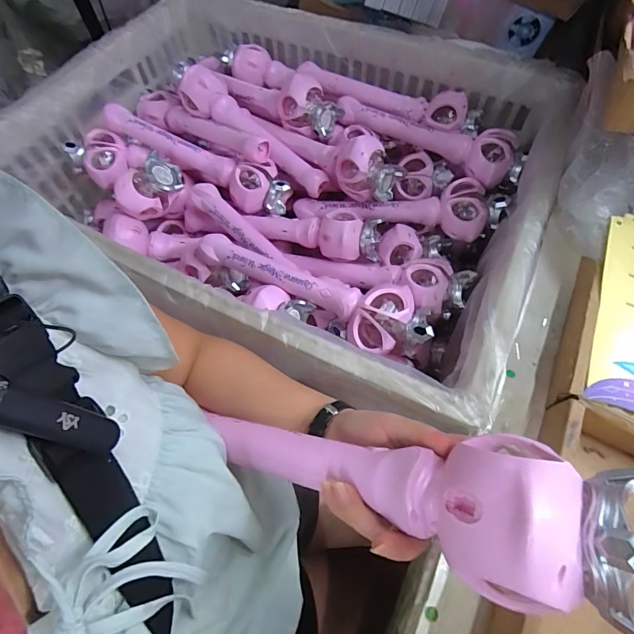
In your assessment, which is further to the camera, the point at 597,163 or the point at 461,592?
the point at 597,163

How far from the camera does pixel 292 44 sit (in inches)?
30.57

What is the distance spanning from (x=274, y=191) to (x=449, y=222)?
0.30 meters

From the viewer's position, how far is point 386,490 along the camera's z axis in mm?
262

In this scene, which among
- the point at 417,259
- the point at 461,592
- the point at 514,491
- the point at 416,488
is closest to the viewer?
the point at 514,491

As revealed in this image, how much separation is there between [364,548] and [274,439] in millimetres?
353

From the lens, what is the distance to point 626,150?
44.1cm

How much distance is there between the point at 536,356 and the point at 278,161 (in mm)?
520

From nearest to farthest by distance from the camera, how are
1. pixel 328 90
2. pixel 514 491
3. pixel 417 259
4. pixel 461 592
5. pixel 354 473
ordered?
pixel 514 491, pixel 354 473, pixel 461 592, pixel 417 259, pixel 328 90

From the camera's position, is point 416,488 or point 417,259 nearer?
point 416,488

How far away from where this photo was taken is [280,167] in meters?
0.71

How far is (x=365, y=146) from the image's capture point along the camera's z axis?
24.98 inches

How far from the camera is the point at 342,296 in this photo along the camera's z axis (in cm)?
55.2

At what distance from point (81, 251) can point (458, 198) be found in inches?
23.55

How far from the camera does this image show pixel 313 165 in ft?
2.29

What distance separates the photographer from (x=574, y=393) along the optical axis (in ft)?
1.24

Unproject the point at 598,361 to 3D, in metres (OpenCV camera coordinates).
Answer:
(0.279, 0.043, 0.400)

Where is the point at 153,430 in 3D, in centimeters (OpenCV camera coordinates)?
(-11.0, 7.5, 26.8)

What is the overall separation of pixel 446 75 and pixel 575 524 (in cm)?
74.5

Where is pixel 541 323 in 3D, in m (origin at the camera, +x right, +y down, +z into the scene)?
(0.265, 0.007, 0.474)

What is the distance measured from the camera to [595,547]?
194mm

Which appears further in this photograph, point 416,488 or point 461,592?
point 461,592

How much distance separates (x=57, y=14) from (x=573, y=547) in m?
1.52
